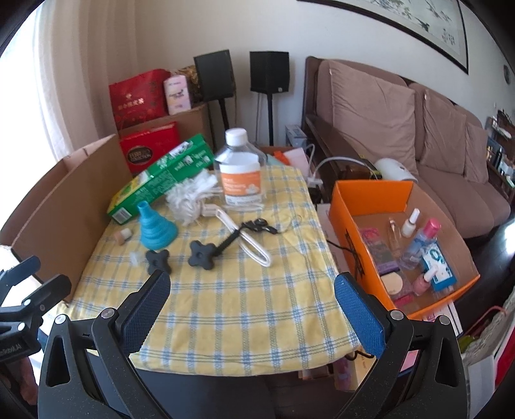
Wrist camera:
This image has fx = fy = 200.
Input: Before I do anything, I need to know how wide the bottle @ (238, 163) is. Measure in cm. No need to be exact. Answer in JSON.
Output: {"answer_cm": 7}
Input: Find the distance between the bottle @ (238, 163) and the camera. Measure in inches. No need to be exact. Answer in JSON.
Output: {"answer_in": 11}
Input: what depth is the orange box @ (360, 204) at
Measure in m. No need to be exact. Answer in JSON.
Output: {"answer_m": 0.41}
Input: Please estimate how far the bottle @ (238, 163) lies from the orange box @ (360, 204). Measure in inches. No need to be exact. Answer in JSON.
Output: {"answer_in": 12}
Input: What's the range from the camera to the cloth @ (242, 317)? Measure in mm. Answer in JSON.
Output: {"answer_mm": 202}
